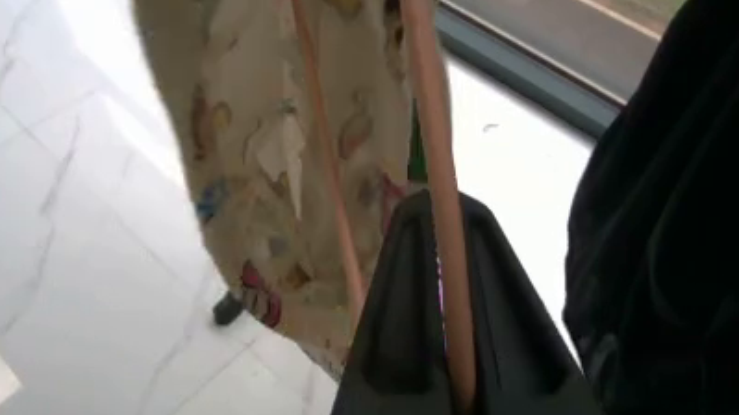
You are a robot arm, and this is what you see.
Between the spot at 4,254 and the spot at 34,401, the one that comes first in depth is the spot at 34,401.
Looking through the camera, the spot at 39,334 is about 109.3 cm away.
The camera sees the spot at 60,345 at a depth of 108.2 cm.
